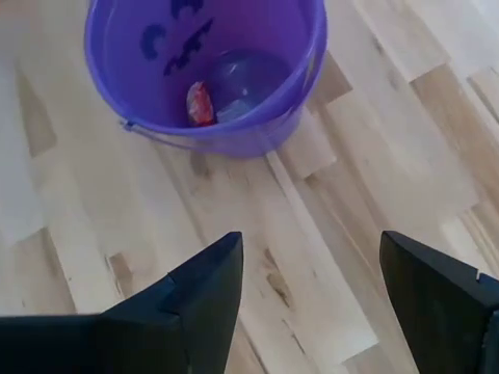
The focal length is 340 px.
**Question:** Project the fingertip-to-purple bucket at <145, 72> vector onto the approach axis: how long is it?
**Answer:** 7.1 in.

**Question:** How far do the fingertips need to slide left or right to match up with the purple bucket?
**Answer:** Left by 4.8 in.

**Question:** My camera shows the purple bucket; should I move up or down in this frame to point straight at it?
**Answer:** Up.

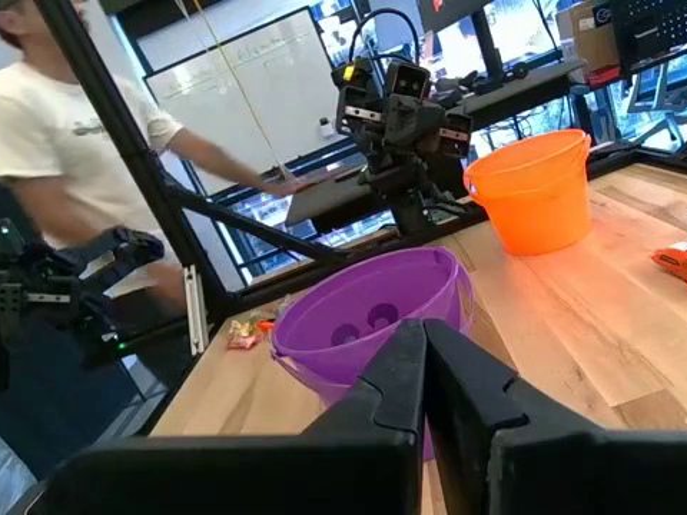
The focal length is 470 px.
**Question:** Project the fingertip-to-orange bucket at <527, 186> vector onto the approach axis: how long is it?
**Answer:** 16.4 in.

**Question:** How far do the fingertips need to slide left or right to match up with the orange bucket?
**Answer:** Right by 5.6 in.

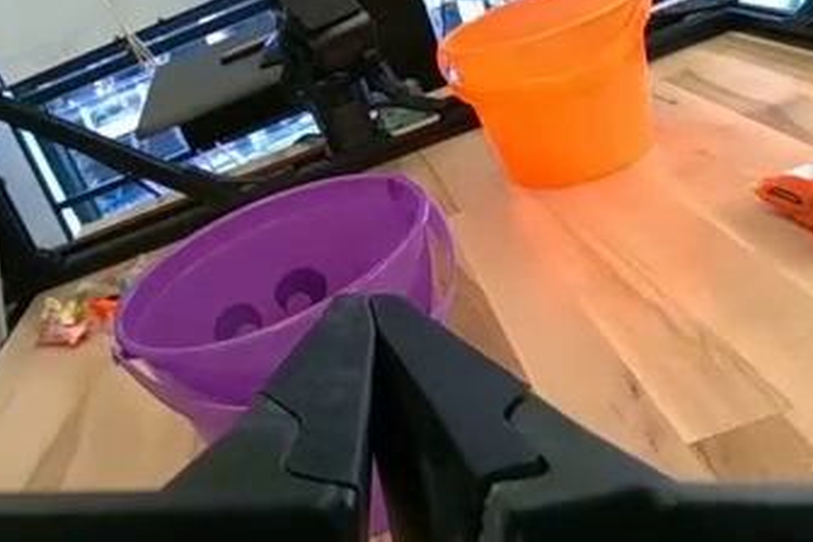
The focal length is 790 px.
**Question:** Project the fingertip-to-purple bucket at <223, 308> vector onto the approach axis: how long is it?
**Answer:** 10.4 in.

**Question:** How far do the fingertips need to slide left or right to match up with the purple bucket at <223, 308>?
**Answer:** Left by 2.2 in.

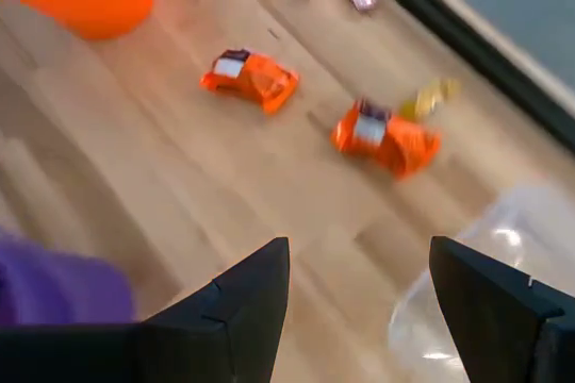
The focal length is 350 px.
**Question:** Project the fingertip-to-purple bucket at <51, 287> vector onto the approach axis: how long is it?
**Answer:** 3.1 in.

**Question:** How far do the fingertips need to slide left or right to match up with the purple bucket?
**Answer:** Left by 7.2 in.

